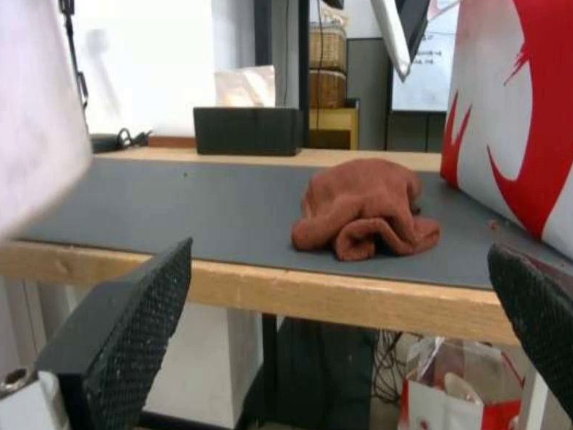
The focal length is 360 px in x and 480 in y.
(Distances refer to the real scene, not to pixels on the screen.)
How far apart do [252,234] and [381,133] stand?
2640 millimetres

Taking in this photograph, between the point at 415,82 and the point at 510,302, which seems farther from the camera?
the point at 415,82

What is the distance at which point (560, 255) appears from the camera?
26.3cm

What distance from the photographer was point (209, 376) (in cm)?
112.2

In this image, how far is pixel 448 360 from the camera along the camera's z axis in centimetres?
109.7

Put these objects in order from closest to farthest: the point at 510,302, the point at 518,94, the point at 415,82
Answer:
the point at 510,302 < the point at 518,94 < the point at 415,82

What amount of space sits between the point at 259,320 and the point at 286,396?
0.22 metres

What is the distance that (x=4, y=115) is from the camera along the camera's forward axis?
153 millimetres

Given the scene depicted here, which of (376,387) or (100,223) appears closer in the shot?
(100,223)

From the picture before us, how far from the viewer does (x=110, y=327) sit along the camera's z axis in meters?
0.08

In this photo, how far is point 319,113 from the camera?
94.25 inches

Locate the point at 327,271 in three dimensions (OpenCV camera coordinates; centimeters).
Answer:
(2.9, 3.1, 25.1)

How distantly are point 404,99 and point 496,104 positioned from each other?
7.214ft

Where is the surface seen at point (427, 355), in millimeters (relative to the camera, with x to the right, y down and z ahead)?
(439, 327, 1060)

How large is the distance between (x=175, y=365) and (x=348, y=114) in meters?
1.73

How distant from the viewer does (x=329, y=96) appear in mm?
2450

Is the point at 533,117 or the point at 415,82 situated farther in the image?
the point at 415,82

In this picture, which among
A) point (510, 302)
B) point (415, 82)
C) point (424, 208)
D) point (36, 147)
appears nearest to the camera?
point (510, 302)

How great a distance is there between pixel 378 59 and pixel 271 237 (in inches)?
103.82

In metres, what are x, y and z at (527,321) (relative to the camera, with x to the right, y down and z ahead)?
(0.070, 0.023, 0.097)

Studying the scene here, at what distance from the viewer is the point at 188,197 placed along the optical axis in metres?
0.45

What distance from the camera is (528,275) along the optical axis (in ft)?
0.31

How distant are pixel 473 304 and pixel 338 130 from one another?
2273mm
